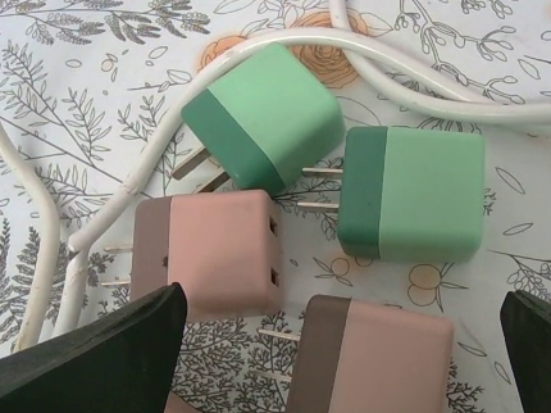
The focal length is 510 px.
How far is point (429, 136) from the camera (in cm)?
16.3
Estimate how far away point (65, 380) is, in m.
0.088
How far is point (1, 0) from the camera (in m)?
0.229
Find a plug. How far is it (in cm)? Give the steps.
Position in the image: (267, 119)
Edges: (210, 85), (292, 182)
Apparent size = sqrt((292 - 210)^2 + (182 - 85)^2) = 127 px
Physical size: about 4.5 cm
Depth = focal length * physical size / apparent size = 510 * 4.5 / 127 = 18.1 cm
